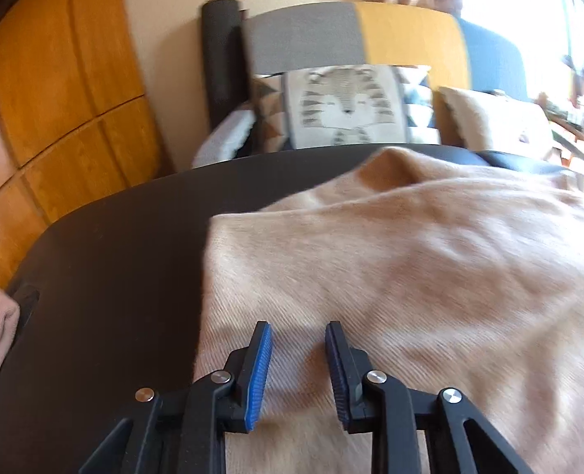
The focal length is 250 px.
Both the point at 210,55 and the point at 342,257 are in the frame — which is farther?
the point at 210,55

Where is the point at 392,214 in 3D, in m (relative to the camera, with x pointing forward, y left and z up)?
(0.171, -0.071, 0.017)

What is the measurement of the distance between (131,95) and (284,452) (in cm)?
121.7

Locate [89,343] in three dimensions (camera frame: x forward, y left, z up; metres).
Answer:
(0.160, 0.184, -0.090)

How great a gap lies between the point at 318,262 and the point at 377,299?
0.151 feet

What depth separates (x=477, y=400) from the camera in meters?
0.075

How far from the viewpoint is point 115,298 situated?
19.5 centimetres

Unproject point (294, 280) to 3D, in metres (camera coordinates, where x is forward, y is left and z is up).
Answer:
(0.152, -0.002, -0.027)

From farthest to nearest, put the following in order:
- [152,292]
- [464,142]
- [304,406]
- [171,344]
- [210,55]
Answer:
1. [210,55]
2. [464,142]
3. [152,292]
4. [171,344]
5. [304,406]

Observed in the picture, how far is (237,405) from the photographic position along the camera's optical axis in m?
0.068

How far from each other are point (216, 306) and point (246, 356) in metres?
0.056

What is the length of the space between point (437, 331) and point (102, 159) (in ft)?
3.238

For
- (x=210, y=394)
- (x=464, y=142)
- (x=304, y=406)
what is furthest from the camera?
(x=464, y=142)

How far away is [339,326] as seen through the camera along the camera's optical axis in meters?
0.112

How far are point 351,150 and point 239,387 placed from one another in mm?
316

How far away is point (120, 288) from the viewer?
20.4 cm

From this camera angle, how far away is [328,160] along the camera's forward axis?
1.015 ft

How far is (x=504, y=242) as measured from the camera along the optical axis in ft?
0.411

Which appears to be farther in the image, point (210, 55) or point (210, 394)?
point (210, 55)

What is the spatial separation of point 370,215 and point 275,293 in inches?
3.47

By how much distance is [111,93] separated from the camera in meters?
0.674

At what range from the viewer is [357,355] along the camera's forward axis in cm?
9.3
